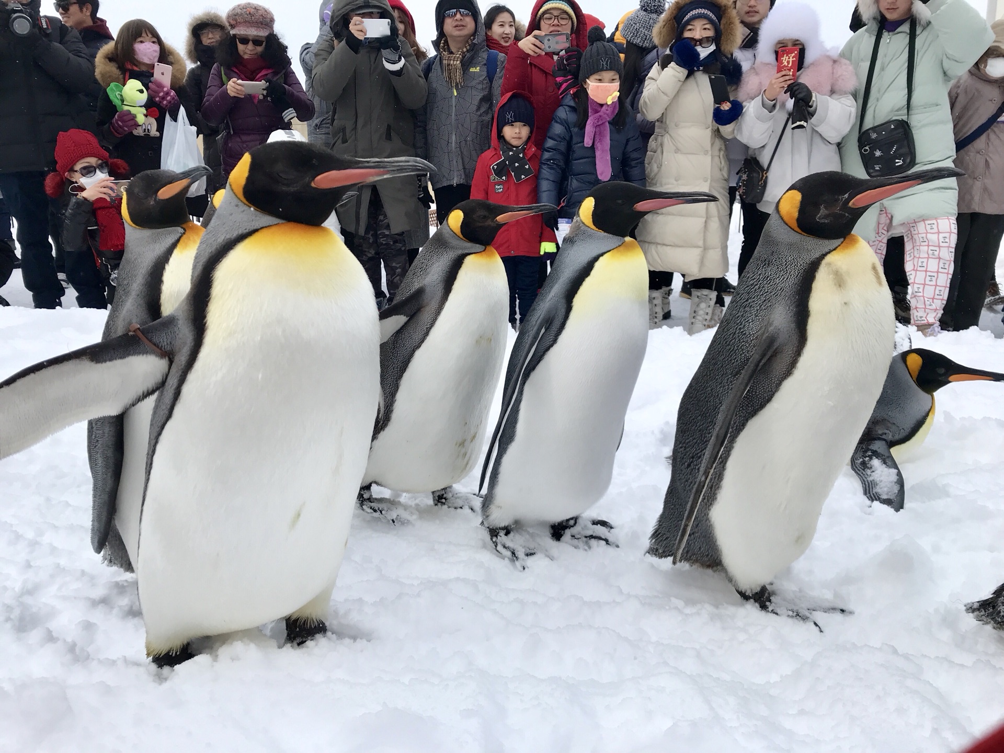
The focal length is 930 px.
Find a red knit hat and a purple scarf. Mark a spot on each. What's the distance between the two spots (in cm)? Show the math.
Red knit hat: pixel (73, 155), depth ≈ 457.2 cm
Purple scarf: pixel (601, 135), depth ≈ 424.9 cm
Gap in the image plane ≈ 254.8 cm
Depth gap = 457.2 - 424.9 = 32.3 cm
Distance = √(gap in the image plane² + depth gap²) = √(254.8² + 32.3²) = 256.8 cm
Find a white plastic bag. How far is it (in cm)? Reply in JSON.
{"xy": [181, 149], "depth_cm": 451.7}
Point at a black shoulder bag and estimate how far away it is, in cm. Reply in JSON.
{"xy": [888, 135], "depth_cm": 408.8}
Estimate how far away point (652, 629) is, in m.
2.49
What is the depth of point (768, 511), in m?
2.56
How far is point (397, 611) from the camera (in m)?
2.47
